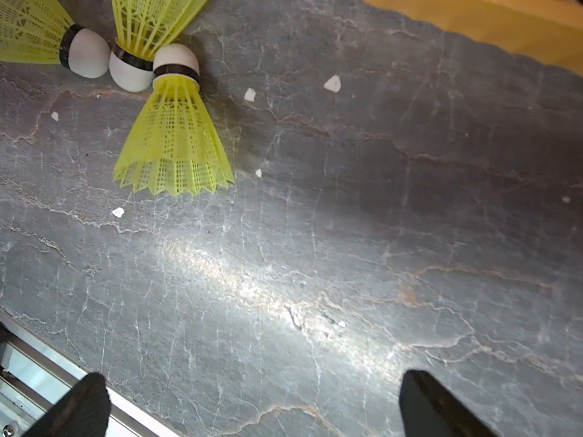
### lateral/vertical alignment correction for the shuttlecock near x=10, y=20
left by 0.142m; up by 0.086m

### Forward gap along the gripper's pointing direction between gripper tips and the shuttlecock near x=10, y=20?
~0.155m

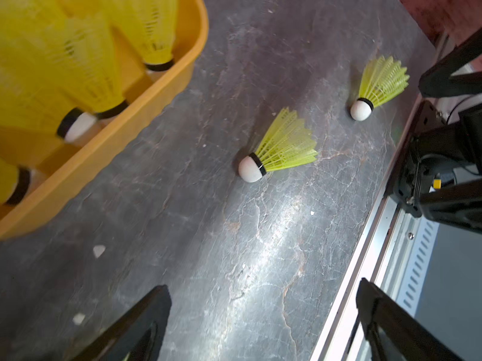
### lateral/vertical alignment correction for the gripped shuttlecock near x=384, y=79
right by 0.165m; up by 0.077m

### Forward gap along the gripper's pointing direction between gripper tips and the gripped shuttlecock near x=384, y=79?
~0.242m

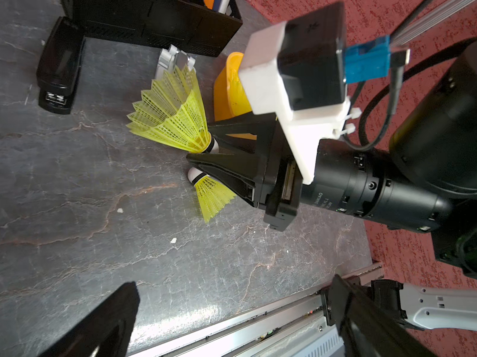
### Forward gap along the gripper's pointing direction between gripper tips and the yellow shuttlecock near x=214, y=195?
~0.205m

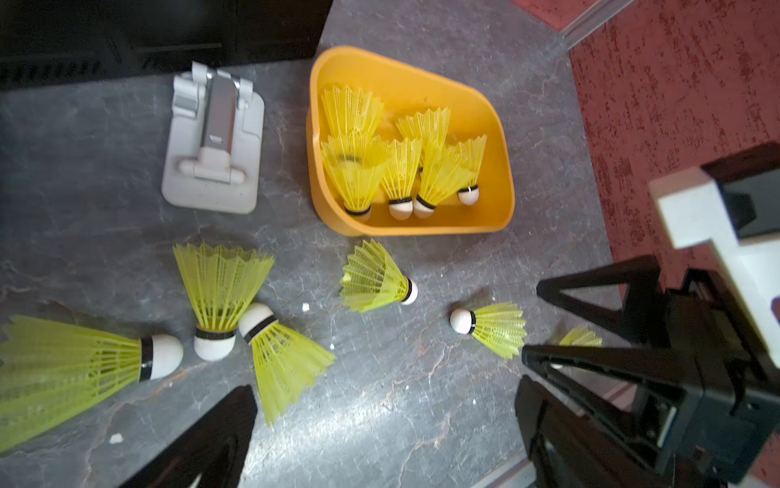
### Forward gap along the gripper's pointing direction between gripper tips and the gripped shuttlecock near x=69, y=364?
~0.042m

